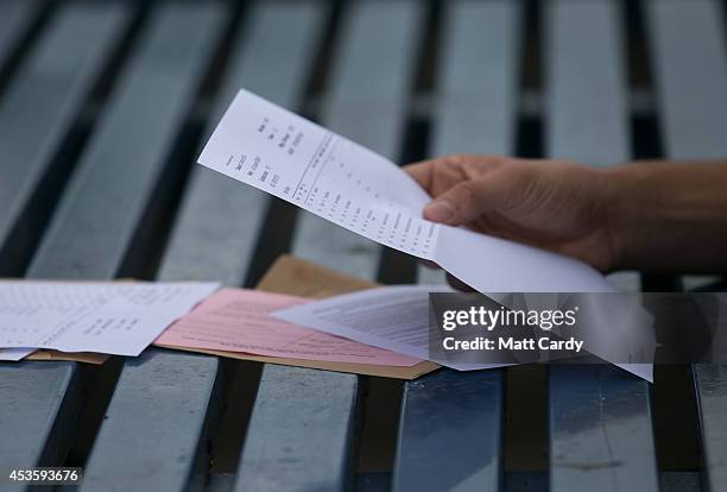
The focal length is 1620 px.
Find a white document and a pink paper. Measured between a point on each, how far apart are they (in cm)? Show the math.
White document: at (377, 201), depth: about 92.5 cm
Pink paper: at (267, 332), depth: about 93.3 cm
Offset in the image plane: about 9.8 cm
Depth offset = 93.3 - 92.5 = 0.8 cm
Total distance = sqrt(offset in the image plane^2 + depth offset^2) = sqrt(9.8^2 + 0.8^2) = 9.8 cm
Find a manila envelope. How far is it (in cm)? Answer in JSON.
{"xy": [317, 288], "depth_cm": 100.3}
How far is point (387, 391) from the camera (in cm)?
104.2
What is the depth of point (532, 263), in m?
0.938
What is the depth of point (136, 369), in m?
0.897
